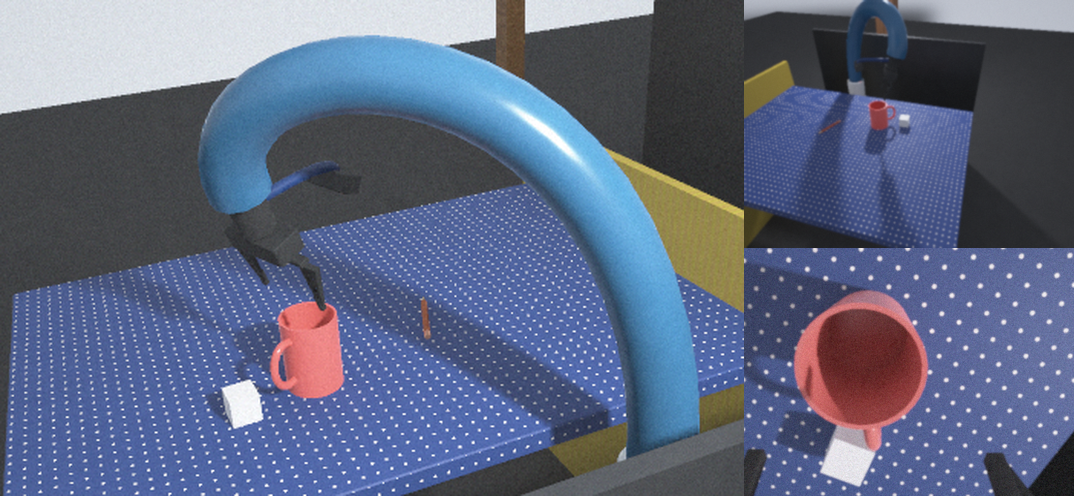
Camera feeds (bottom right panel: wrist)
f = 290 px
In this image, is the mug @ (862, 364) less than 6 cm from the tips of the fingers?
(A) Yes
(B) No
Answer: B
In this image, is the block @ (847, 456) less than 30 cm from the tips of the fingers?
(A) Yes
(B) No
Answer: A
